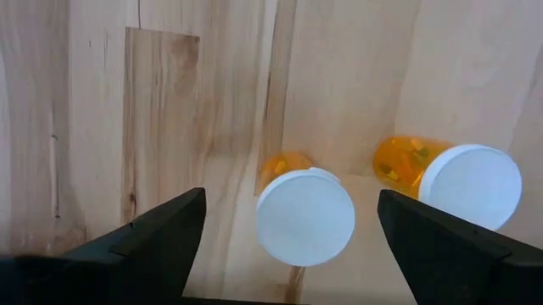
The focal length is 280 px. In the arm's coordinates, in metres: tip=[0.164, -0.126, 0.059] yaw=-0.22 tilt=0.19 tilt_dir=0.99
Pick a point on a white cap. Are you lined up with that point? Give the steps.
White cap: at (304, 208)
Where the gripper would land: (296, 197)
Offset right in the picture ≈ 0.003 m
Offset up in the picture ≈ -0.005 m
Picture right, in the arm's axes = (cos(yaw), sin(yaw)) = (cos(-0.22), sin(-0.22)) = (0.976, -0.218)
Picture up, in the arm's axes = (-sin(yaw), cos(yaw)) = (0.218, 0.976)
Move = offset right × picture right + offset up × picture up = 0.003 × (0.976, -0.218) + (-0.005) × (0.218, 0.976) = (0.002, -0.006) m
Target = tip + move = (0.164, -0.126) + (0.002, -0.006) = (0.166, -0.132) m
Length of the move = √(0.002² + (-0.006)²) = 0.006 m
Lined up (within 0.02 m)? 0.006 < 0.02, so yes
